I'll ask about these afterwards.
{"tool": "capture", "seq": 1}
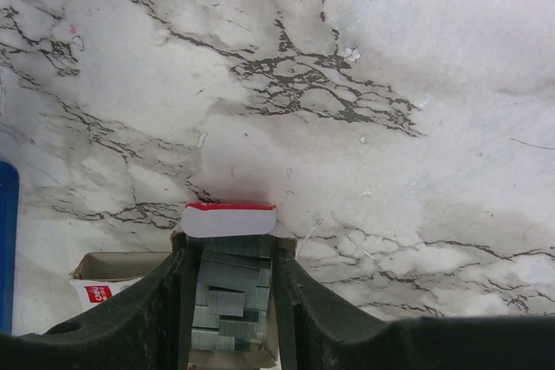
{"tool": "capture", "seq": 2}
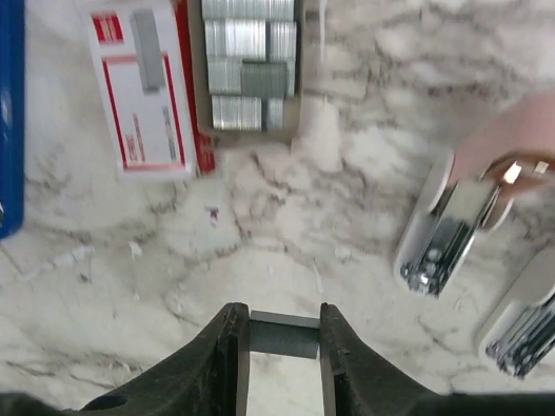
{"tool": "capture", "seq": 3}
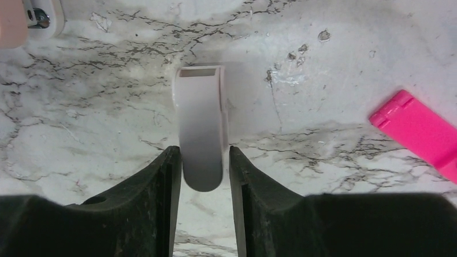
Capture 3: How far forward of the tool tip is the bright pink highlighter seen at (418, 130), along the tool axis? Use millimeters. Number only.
8
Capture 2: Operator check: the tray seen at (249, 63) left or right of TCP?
left
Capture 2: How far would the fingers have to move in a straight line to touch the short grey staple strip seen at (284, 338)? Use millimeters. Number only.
18
